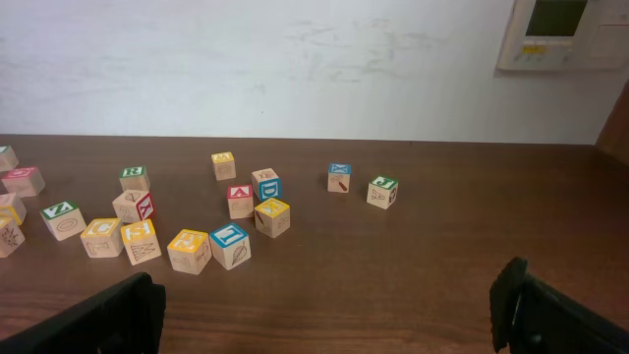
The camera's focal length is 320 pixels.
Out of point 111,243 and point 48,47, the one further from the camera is point 48,47.
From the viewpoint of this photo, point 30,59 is 0.560m away.
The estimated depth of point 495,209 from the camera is 0.435m.
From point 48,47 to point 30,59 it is 0.044m.
